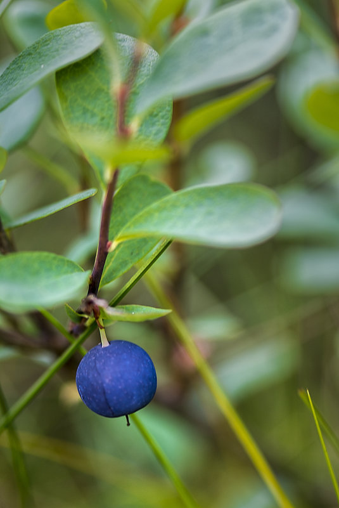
What's the 3D distance the ripe blueberry at (116, 378) to the green leaf at (211, 216) in centimetres? Number only.
Answer: 2
Where along the depth axis is the spot at (249, 200), counting from the camera in centimetres? Number only.
Answer: 8
Estimate how far from the lens the ripe blueberry at (116, 378) is. Report lengths in centimetres. Number only.
Answer: 9
Camera-to-green leaf at (211, 216) range in centimetres? Number only.
Answer: 8
Estimate how far from the lens the spot at (201, 191) is. Report lengths in centimetres. Number only.
Answer: 9
